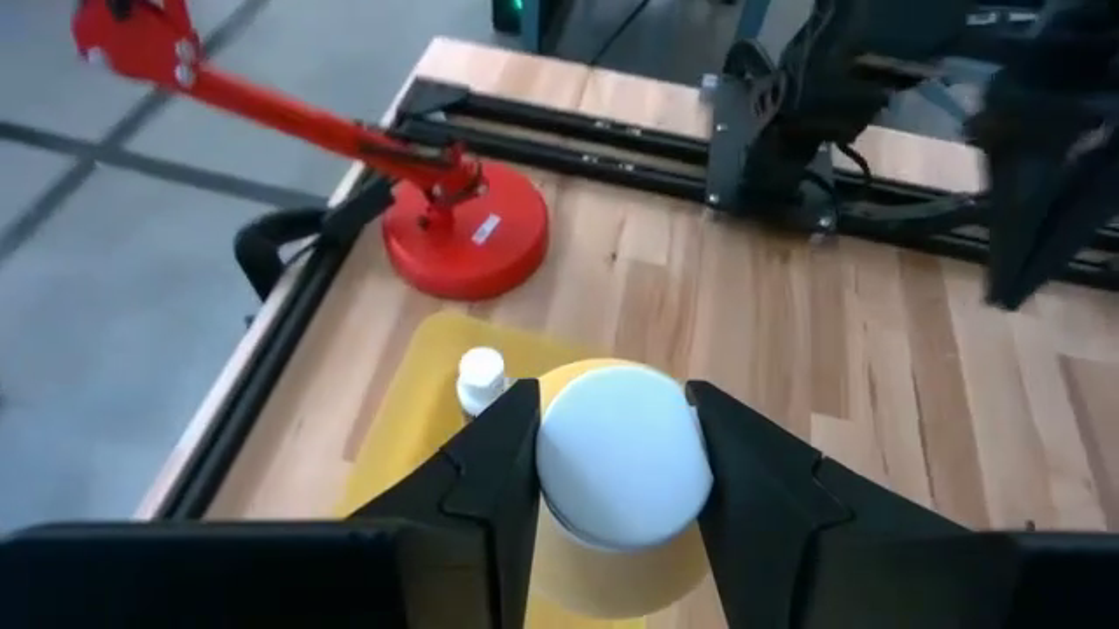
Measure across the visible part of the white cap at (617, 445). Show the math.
True size: about 2.6 cm
Endpoints: (598, 368), (643, 548)
Size in the image = sqrt((643 - 598)^2 + (548 - 368)^2) = 186 px
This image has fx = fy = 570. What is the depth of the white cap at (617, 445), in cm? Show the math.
Depth = focal length * true size / size in the image = 570 * 2.6 / 186 = 8.0 cm
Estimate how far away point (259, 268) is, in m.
0.478
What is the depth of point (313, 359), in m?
0.443
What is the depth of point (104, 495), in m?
1.133
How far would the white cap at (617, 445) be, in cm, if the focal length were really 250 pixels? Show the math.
Depth = focal length * true size / size in the image = 250 * 2.6 / 186 = 3.5 cm
